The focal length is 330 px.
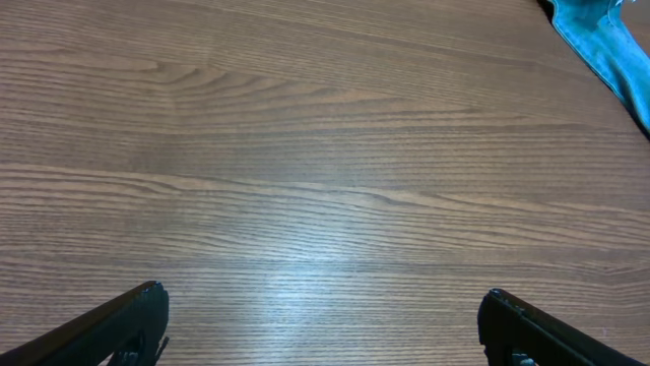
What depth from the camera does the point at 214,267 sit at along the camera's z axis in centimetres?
26.4

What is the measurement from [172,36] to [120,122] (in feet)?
0.38

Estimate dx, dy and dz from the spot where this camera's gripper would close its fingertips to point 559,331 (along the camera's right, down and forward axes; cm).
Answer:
(4.9, -0.3, -2.8)

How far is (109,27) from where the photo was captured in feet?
1.08

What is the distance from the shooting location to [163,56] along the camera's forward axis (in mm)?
331

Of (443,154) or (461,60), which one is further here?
(461,60)

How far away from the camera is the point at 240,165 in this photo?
0.30 m

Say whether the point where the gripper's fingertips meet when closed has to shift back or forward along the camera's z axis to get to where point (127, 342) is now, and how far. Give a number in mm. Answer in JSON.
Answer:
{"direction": "back", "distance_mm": 17}

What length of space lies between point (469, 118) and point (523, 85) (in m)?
0.12

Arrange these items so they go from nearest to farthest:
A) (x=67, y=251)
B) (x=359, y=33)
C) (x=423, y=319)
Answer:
(x=67, y=251), (x=423, y=319), (x=359, y=33)

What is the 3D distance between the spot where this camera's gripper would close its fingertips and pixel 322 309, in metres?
0.19

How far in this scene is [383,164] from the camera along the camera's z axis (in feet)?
1.12

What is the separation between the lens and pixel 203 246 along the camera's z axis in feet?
0.88

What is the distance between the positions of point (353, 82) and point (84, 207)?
286 millimetres

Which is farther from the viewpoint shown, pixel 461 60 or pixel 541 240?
pixel 461 60

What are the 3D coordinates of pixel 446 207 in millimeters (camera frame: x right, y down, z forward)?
(124, 25, 340)

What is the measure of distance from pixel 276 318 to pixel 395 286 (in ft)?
0.35

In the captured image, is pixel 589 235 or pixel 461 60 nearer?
pixel 589 235

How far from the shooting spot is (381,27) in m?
0.43

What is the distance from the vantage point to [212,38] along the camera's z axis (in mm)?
355

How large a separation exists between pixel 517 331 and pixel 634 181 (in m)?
0.50

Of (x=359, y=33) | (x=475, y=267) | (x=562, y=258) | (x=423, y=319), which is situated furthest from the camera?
(x=359, y=33)

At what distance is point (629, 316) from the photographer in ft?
1.12

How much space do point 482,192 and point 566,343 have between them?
0.32m

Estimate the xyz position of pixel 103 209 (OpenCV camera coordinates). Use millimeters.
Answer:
(-178, 21, 261)

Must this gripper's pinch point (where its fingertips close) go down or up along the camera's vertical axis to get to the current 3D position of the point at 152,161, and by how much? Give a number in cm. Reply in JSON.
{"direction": "up", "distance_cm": 5.4}

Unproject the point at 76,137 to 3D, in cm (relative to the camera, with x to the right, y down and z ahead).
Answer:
(-21.3, -3.9, 27.8)
